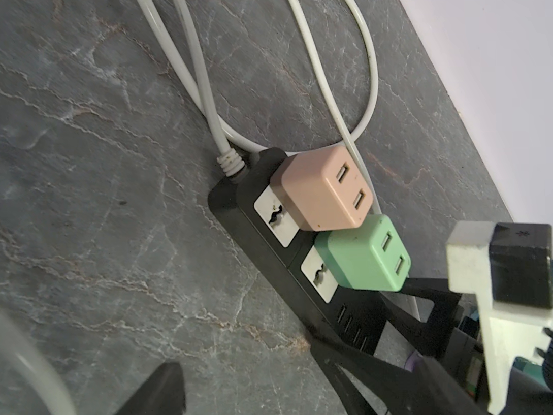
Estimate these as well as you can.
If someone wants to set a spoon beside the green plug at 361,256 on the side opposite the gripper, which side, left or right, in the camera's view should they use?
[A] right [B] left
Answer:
A
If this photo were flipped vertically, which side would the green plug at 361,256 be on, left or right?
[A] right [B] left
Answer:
A
